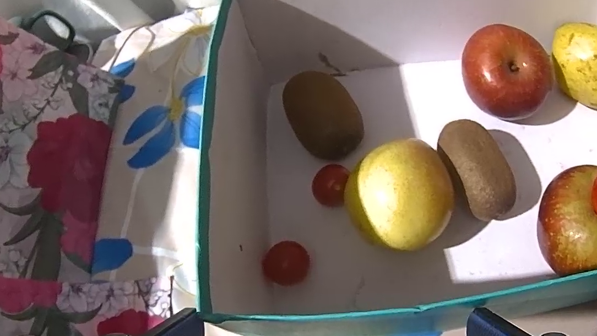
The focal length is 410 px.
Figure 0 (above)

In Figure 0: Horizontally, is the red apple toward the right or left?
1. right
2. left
1.
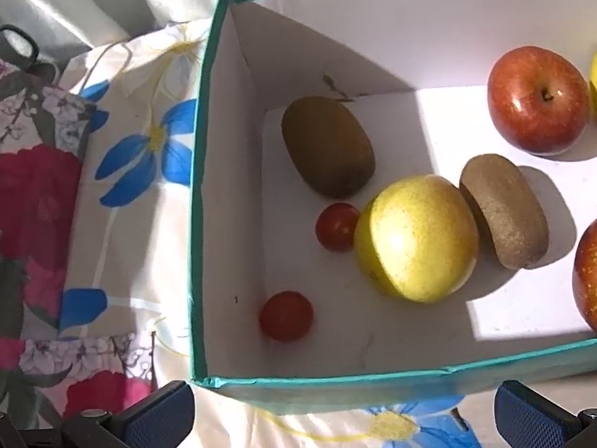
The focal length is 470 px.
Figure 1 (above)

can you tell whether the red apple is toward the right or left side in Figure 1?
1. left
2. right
2.
